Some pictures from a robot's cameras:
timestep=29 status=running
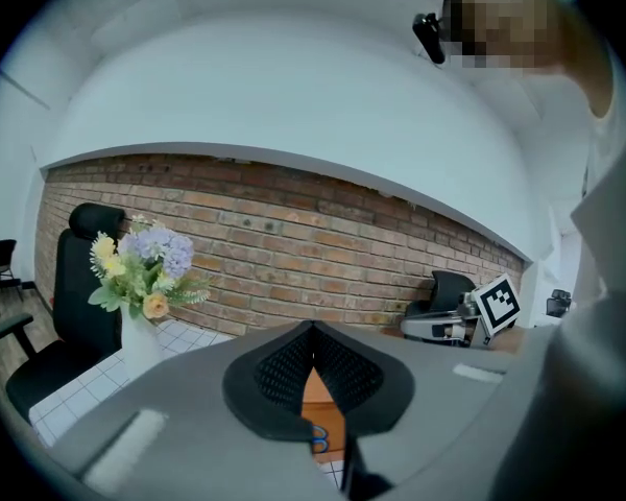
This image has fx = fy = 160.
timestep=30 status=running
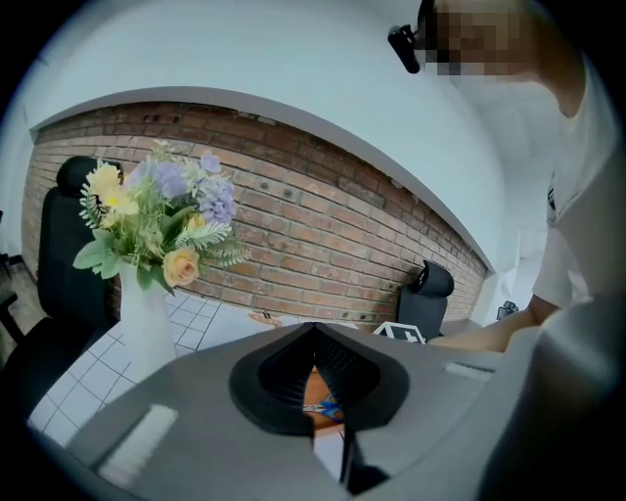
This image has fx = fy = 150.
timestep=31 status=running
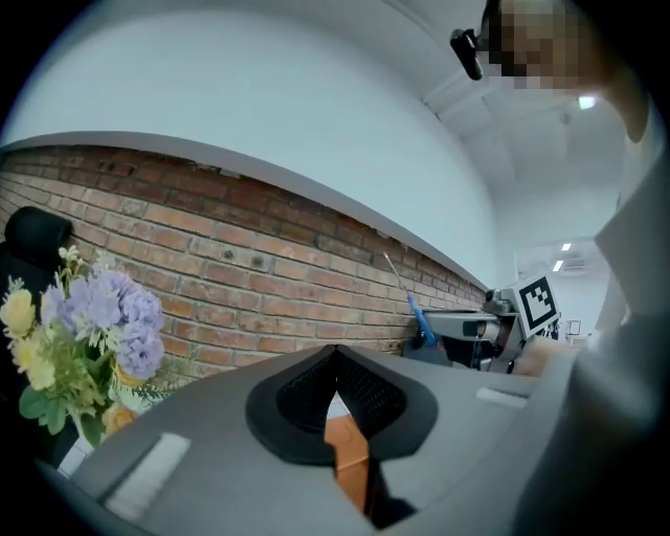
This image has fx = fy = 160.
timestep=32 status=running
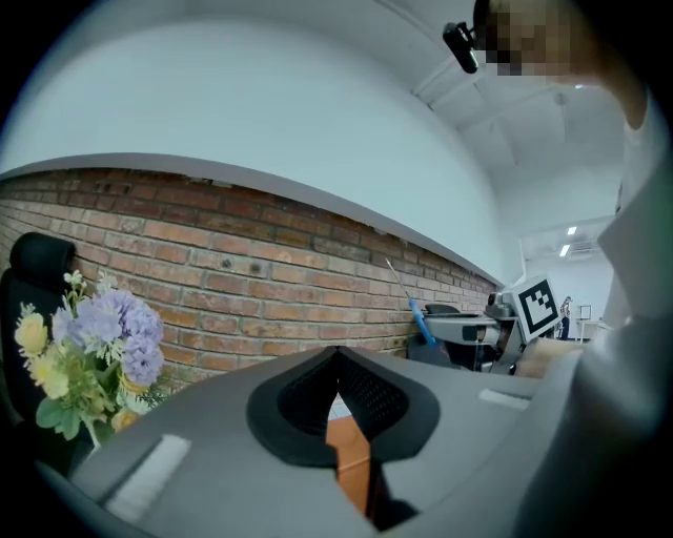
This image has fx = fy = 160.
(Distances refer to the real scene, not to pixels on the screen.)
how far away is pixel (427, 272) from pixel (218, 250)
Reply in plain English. Somewhere around 91.9 cm.
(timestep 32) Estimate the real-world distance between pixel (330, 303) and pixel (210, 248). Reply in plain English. My estimate is 40.9 cm.
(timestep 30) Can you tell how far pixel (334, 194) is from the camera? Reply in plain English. About 53.5 cm from the camera.
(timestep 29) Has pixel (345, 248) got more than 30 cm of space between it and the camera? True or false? True
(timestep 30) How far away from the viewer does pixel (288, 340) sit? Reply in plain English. 7.9 cm, roughly.
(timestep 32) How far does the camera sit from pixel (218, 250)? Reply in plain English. 39.3 cm from the camera.
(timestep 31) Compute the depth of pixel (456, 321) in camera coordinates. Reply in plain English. It's 16.3 cm away.
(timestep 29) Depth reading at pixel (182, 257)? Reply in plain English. Somewhere near 20.2 cm.
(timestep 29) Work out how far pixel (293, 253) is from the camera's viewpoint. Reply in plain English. Its depth is about 57.1 cm.
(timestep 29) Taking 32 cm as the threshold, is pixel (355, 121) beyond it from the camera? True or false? True
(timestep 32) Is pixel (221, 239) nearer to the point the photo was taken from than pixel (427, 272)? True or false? True
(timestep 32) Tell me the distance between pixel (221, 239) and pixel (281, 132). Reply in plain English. Best guess: 34.7 cm.
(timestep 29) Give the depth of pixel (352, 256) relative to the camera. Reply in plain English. 60.4 cm.
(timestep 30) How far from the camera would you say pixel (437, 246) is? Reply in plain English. Depth: 75.7 cm.
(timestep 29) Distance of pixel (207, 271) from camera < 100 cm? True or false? True
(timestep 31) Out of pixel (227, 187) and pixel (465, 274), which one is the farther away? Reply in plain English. Pixel (465, 274) is deeper.
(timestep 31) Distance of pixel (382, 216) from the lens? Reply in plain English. It's 48.0 cm away.
